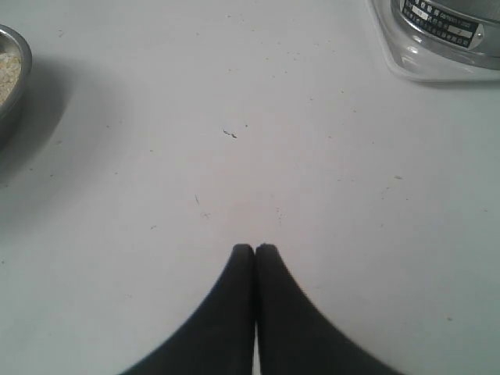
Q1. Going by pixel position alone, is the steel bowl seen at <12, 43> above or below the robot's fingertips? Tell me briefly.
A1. The steel bowl seen at <12, 43> appears above the robot's fingertips in the image.

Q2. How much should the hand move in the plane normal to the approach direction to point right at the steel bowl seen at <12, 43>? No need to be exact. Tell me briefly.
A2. Shift 0.22 metres to the left and 0.06 metres up.

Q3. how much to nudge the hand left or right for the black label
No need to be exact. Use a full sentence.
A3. Relative to the jaws, the side-to-side position of the black label is 0.18 metres to the right.

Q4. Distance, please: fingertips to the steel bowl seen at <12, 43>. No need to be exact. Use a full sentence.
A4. The steel bowl seen at <12, 43> lies roughly 0.36 metres from the fingertips.

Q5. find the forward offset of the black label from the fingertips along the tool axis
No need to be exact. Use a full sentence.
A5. Ignoring sideways offset, the black label is ahead of the fingertips along the approach axis by 0.27 metres.

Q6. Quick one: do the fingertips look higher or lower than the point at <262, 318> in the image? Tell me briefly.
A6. In the image, the fingertips appear higher than the point at <262, 318>.

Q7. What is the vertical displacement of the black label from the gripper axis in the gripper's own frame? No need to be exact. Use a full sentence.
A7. On the wrist cam picture, the black label is away from where the fingers aim, vertically, by 0.07 metres up.

